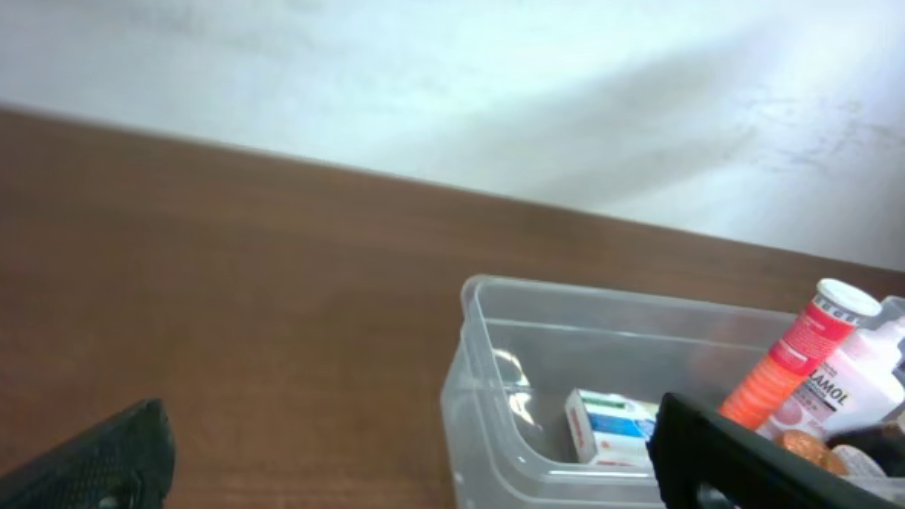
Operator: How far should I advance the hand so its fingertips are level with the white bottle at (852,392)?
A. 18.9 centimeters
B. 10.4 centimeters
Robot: A
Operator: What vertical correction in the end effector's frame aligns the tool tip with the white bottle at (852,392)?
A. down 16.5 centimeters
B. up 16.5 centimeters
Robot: A
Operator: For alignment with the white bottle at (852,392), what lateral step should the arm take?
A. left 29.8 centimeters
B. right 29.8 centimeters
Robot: B
